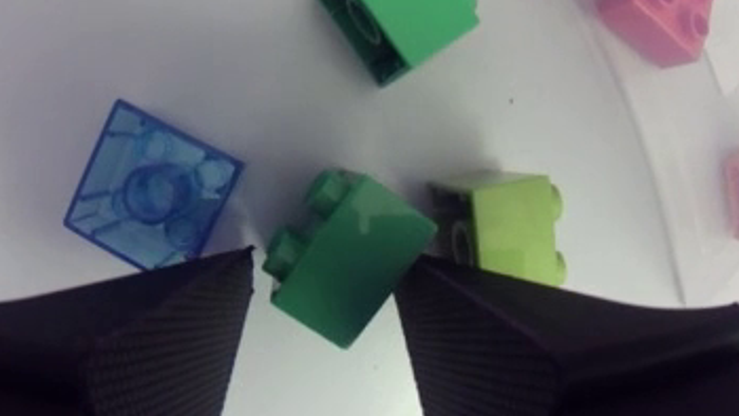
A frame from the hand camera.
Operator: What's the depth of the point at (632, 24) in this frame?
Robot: About 12.0 cm.
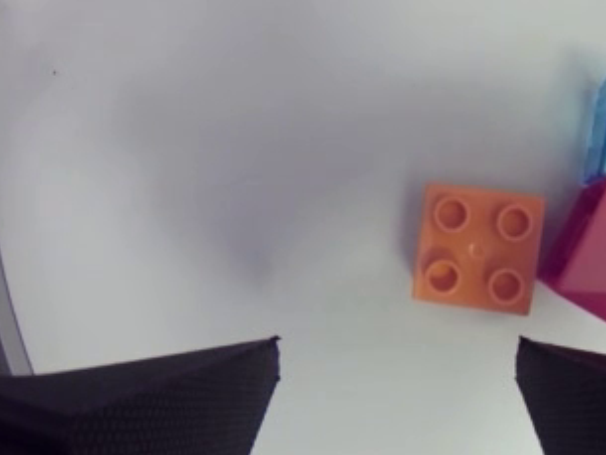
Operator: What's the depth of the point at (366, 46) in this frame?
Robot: About 13.9 cm.
